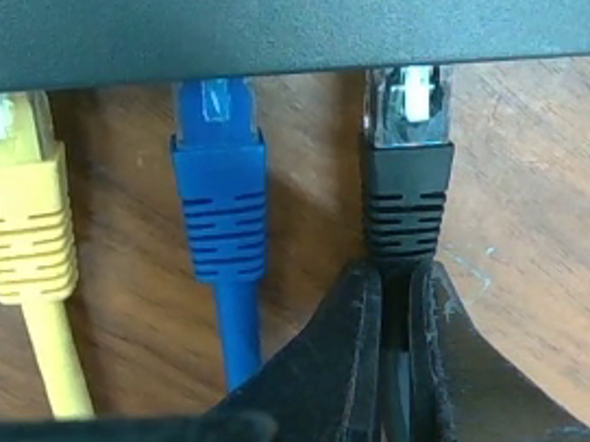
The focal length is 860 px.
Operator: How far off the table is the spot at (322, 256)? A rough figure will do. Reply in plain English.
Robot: Its height is 0 cm.
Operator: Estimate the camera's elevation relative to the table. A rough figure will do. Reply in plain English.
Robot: The camera is at 13 cm.
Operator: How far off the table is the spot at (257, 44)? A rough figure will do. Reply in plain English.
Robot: Its height is 3 cm.
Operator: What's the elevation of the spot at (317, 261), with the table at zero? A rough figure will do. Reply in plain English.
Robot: Its height is 0 cm.
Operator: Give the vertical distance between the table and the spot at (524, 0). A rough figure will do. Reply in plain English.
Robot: Its height is 3 cm.
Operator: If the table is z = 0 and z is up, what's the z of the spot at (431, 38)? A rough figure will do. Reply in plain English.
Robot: Its height is 3 cm.
